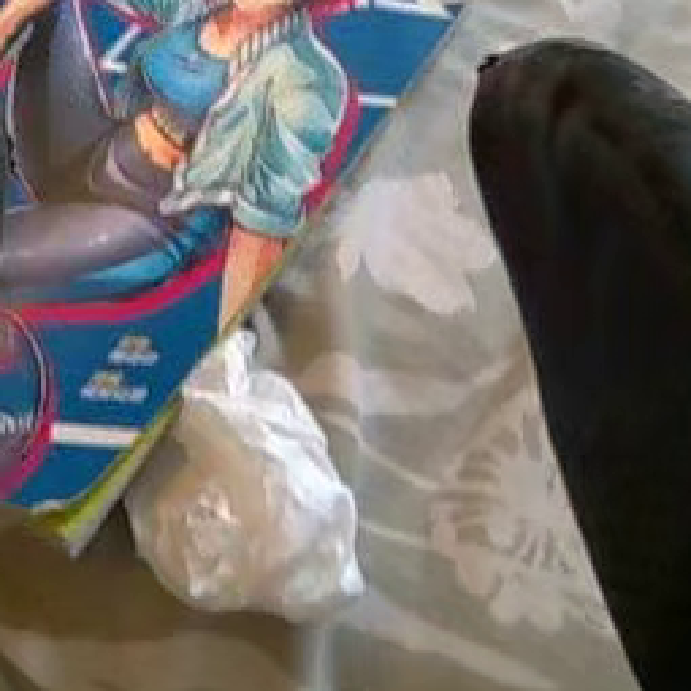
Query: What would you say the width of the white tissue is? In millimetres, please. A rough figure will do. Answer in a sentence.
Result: The white tissue is approximately 45 millimetres in width.
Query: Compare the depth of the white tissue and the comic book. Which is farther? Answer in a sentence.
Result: From the camera's viewpoint, the farther of the white tissue and the comic book is the comic book.
